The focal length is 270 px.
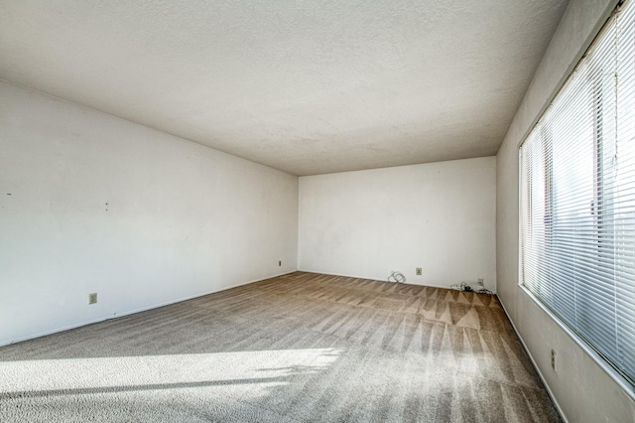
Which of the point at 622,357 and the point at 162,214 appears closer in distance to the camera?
the point at 622,357

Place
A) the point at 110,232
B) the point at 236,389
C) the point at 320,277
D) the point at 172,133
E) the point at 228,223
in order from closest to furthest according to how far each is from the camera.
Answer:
the point at 236,389 → the point at 110,232 → the point at 172,133 → the point at 228,223 → the point at 320,277

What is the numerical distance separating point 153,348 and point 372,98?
126 inches

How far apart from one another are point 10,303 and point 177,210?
190 cm

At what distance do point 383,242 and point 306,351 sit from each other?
142 inches

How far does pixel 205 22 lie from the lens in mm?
1705

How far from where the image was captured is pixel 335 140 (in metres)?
4.02

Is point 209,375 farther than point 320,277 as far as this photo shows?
No

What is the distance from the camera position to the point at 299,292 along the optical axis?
467 centimetres

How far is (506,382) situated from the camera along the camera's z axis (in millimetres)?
2018

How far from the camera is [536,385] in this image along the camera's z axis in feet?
6.45

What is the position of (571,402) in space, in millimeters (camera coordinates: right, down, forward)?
(1433, 1075, 1505)

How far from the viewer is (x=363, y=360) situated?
2.35 meters

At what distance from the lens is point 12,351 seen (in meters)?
2.40

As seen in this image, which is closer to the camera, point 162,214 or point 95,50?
point 95,50

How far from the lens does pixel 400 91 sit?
256cm

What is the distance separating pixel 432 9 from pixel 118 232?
12.8 feet

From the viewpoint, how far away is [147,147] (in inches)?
144

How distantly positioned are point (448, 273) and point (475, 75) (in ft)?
12.4

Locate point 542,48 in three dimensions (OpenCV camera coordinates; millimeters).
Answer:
(1586, -1152, 1887)

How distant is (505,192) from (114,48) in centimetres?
449

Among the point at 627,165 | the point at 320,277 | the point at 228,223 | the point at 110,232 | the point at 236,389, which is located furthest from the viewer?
the point at 320,277

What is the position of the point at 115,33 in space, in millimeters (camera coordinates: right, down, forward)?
(-1377, -1215, 1823)
